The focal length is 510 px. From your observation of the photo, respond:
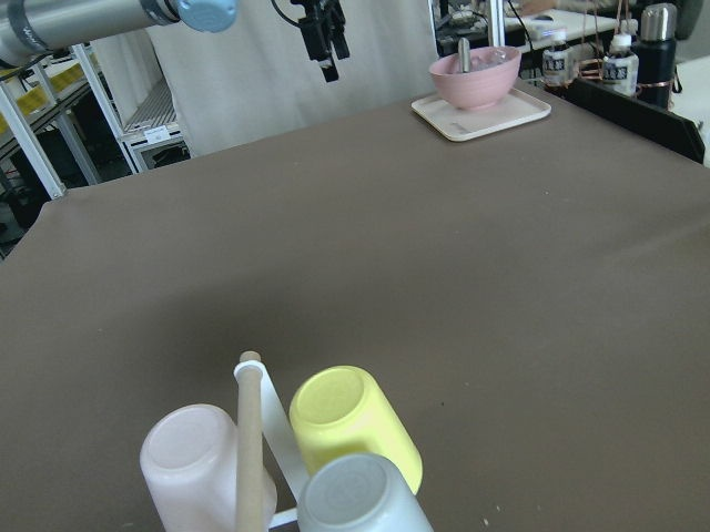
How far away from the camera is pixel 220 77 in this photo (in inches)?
71.37

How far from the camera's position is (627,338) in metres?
0.51

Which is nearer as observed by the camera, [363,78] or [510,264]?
[510,264]

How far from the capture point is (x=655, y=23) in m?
0.97

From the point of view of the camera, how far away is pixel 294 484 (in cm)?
37.1

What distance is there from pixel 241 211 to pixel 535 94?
2.272 ft

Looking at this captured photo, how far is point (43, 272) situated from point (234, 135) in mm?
1109

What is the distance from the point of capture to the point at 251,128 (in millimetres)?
1915

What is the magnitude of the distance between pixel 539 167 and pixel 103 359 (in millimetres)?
715

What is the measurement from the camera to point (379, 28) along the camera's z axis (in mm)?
1801

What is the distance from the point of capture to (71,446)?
0.55 meters

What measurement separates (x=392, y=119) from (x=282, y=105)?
31.15 inches

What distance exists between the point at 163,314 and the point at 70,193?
2.527 ft

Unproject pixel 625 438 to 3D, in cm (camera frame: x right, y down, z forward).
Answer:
(22.0, 14.3, 41.9)

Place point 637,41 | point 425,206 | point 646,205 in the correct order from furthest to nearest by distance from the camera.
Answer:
1. point 637,41
2. point 425,206
3. point 646,205

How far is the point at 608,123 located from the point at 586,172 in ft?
0.65

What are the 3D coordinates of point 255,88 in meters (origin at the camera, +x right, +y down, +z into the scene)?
(-0.363, -0.636, 1.849)

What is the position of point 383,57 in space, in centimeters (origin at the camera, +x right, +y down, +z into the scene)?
(9.7, -74.9, 185.2)

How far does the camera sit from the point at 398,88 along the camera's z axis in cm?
191.4

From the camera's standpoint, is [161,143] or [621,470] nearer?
[621,470]

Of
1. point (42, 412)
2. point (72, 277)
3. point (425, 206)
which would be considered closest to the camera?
point (42, 412)

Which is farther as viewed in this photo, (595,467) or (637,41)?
(637,41)

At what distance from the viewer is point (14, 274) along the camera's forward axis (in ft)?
3.15
